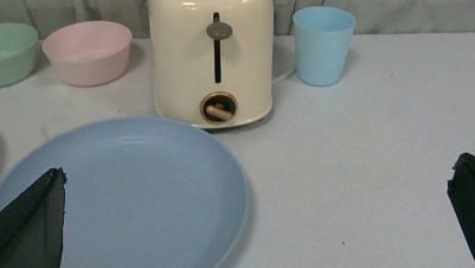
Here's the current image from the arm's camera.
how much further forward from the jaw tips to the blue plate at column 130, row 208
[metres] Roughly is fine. 0.23 m
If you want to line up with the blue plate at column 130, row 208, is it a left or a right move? Left
